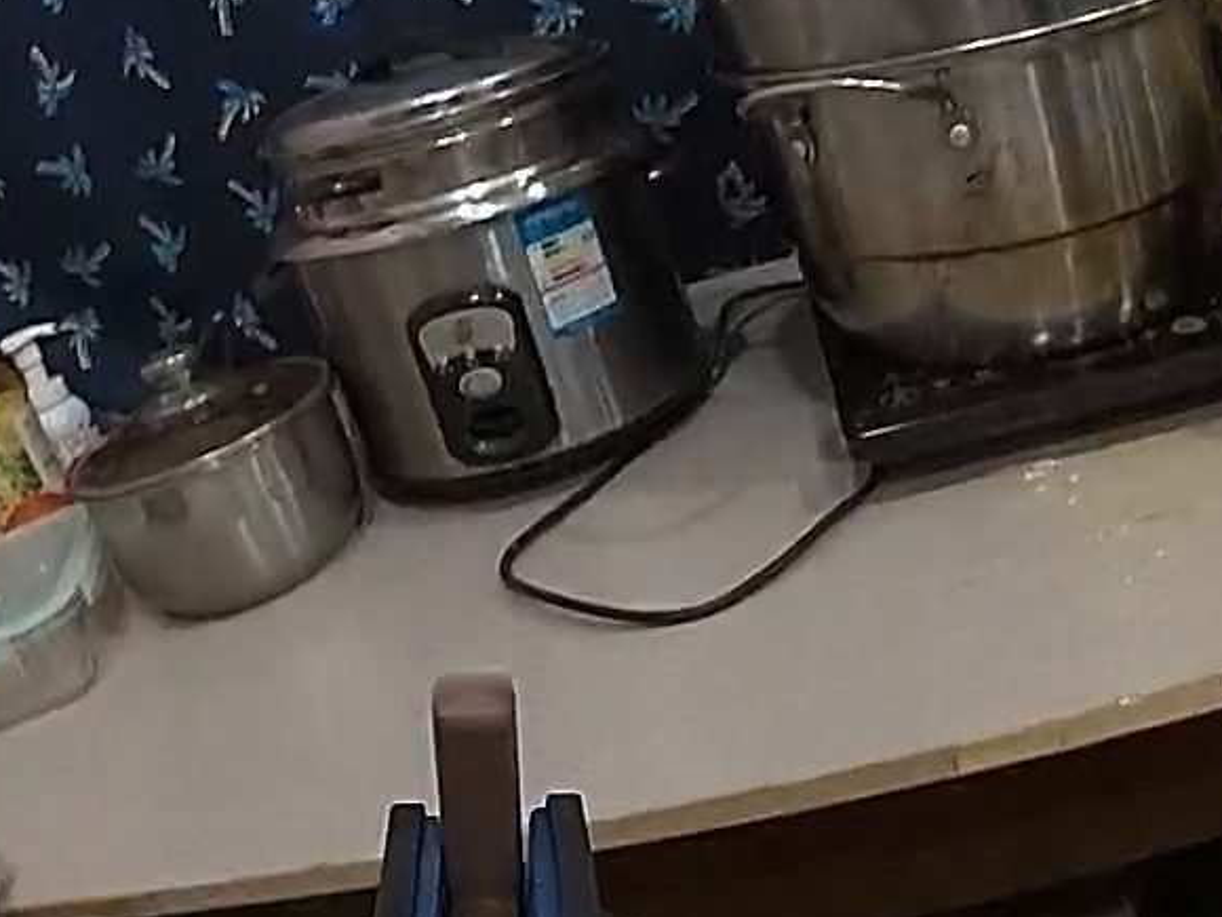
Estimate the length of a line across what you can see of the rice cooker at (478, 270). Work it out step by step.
True size: about 22.5 cm
Endpoints: (315, 332), (654, 204)
Apparent size = sqrt((654 - 315)^2 + (332 - 204)^2) = 362 px
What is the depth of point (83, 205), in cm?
108.9
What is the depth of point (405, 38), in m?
0.96
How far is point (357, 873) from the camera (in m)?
0.55
